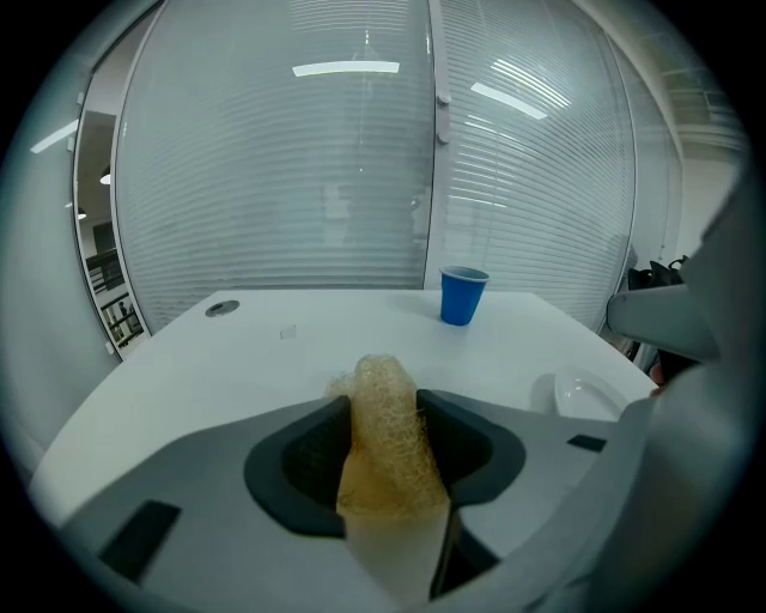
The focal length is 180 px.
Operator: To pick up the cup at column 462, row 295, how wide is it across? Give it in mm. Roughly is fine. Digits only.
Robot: 53
